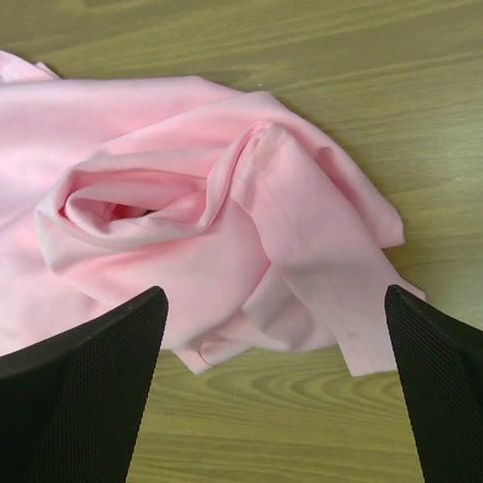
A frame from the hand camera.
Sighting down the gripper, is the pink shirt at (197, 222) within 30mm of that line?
No
